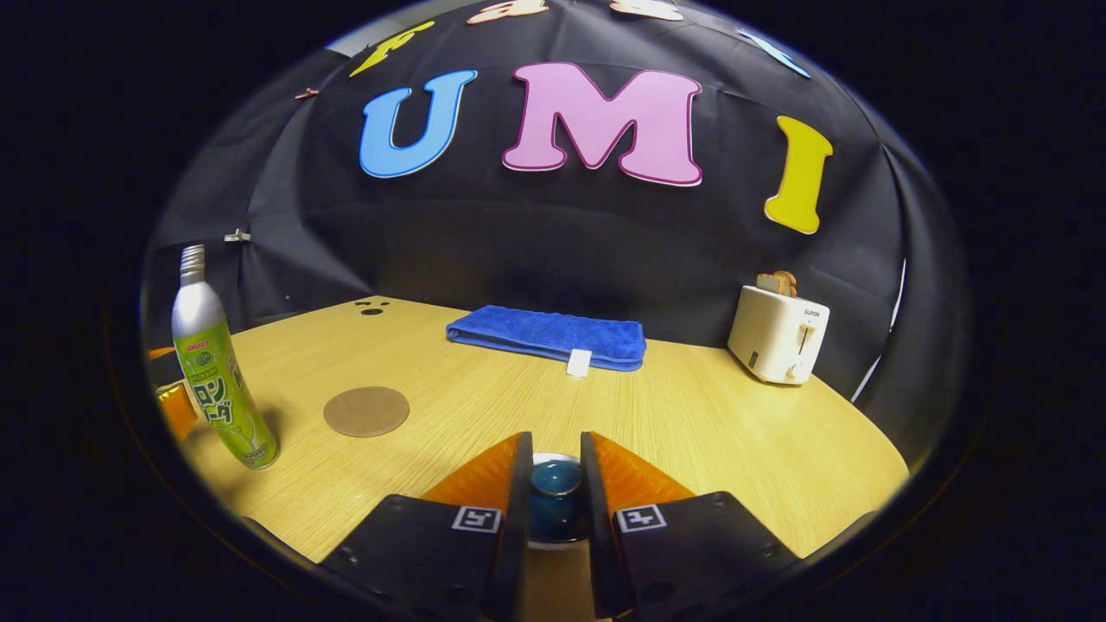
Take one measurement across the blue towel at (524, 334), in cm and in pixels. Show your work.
True span ≈ 36.2 cm
Opposite edges: (448, 326), (644, 348)
Span in the image = √((644 − 448)² + (348 − 326)²) = 197 px
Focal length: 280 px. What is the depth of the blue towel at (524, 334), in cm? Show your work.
Depth = focal length × true span ÷ span in the image = 280 × 36.2 ÷ 197 = 51.5 cm
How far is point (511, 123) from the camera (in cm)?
41.3
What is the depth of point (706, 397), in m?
0.337
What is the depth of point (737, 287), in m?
0.498
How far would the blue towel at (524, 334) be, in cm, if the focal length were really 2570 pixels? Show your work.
Depth = focal length × true span ÷ span in the image = 2570 × 36.2 ÷ 197 = 472.3 cm
